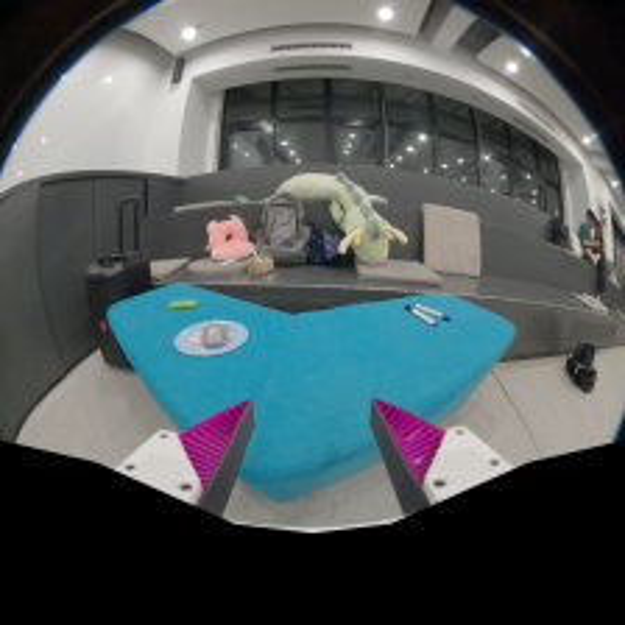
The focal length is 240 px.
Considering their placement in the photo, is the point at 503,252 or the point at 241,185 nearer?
the point at 503,252

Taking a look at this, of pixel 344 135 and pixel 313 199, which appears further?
pixel 344 135

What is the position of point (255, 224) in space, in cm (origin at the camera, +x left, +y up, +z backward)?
(38.7, 58.6, -154.6)

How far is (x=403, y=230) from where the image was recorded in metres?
1.497

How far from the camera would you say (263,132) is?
8.068ft

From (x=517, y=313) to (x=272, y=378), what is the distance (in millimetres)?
1345

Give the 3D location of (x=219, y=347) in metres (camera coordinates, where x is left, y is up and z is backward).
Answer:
(0.223, -0.085, -0.548)

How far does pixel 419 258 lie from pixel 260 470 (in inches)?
63.82

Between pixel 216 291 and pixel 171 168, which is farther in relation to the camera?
pixel 171 168

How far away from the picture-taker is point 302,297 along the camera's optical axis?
109.4 centimetres

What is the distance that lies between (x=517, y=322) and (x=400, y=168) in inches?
96.24

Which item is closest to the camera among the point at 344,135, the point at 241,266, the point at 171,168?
the point at 241,266

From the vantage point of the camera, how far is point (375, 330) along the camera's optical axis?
0.656 m

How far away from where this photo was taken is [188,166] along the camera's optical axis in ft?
6.702

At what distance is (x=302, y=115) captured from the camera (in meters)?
2.367

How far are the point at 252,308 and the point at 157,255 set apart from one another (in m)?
1.408

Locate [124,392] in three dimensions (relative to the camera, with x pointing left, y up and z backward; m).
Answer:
(0.922, -0.393, -0.868)

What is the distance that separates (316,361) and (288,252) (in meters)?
0.993

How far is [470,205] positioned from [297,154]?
209.5cm

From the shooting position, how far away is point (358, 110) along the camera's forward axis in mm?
2294

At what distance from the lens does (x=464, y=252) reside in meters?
1.406

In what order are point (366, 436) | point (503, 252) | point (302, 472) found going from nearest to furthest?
point (302, 472) < point (366, 436) < point (503, 252)

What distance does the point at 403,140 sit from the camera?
95.26 inches
